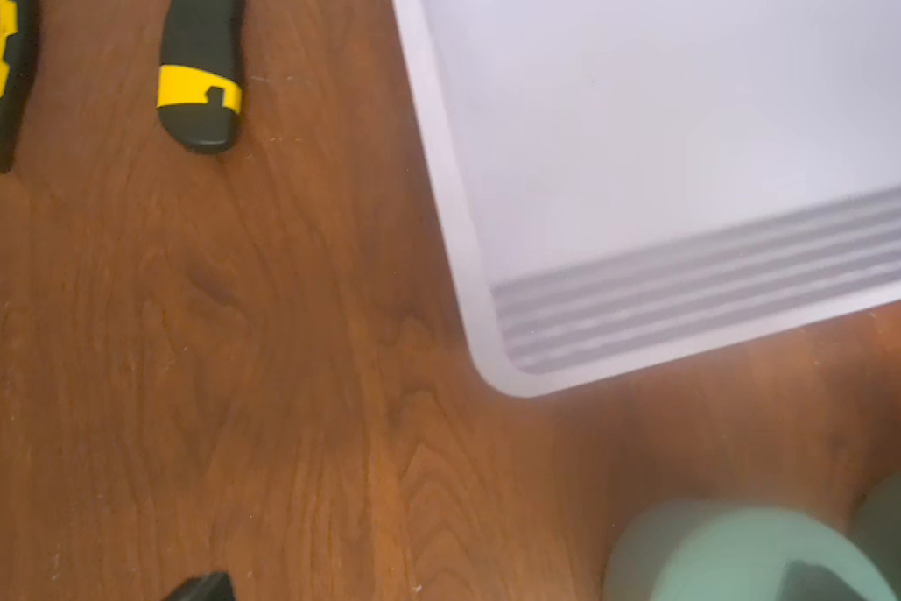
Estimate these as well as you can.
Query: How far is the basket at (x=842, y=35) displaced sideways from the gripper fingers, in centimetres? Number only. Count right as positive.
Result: +18.2
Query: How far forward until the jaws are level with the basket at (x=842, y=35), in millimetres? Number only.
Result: 277
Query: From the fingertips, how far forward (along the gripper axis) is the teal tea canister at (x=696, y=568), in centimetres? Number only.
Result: 5.3
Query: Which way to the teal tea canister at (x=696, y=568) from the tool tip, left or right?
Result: right
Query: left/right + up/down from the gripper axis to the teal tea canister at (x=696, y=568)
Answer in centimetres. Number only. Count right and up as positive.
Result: [+5.4, -6.8]
